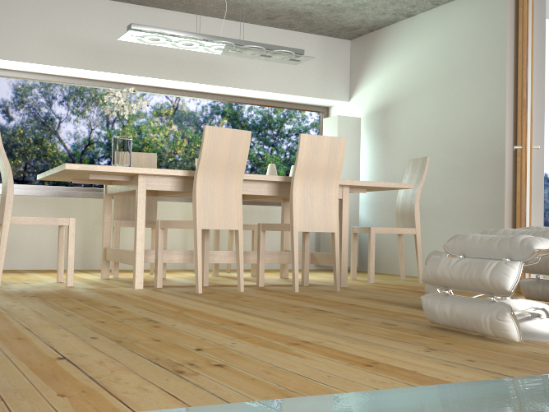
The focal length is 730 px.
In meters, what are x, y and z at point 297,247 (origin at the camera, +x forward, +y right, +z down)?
(4.71, 0.14, 0.27)

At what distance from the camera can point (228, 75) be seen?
7.14m

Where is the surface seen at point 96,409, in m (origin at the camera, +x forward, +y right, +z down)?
(1.53, -0.38, 0.43)

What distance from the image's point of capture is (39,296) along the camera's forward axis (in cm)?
391

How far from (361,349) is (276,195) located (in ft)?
8.54

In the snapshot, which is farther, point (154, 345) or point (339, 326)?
point (339, 326)

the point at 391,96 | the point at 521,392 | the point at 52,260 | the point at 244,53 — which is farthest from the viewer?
the point at 391,96

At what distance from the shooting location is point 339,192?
17.1ft

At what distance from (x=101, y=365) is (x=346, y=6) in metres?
5.30

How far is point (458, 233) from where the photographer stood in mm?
6323

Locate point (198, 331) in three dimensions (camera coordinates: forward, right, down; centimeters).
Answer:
(275, -29, 48)

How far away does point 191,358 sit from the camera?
217cm

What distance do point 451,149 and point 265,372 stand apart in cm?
479

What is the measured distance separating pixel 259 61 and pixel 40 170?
7.86 feet

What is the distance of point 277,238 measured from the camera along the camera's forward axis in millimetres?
7376

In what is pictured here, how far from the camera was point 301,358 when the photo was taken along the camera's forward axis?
7.37 feet

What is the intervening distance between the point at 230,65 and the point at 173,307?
13.4 ft

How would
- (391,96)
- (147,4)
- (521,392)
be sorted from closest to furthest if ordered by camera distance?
(521,392)
(147,4)
(391,96)

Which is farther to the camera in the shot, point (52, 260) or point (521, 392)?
point (52, 260)

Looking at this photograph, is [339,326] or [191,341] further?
[339,326]

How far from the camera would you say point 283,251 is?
19.8ft

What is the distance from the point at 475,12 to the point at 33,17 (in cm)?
379

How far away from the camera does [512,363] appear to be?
2282 mm
